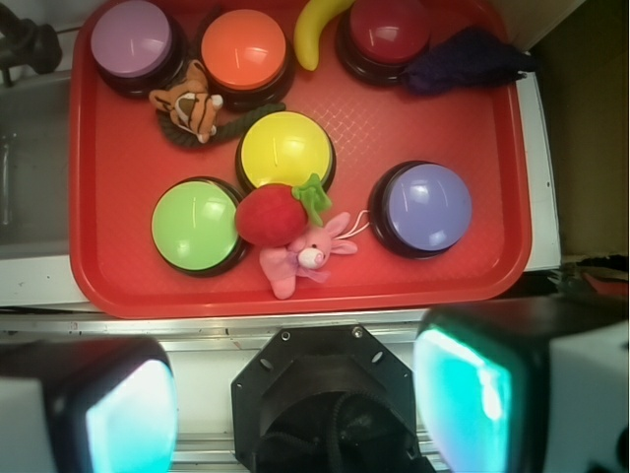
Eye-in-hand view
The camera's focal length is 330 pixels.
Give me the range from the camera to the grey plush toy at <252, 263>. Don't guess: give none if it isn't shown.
none

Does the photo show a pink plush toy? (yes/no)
yes

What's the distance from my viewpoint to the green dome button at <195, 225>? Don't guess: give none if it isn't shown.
about 25.1 cm

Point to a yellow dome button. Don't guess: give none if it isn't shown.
<286, 148>

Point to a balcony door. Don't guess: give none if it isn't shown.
none

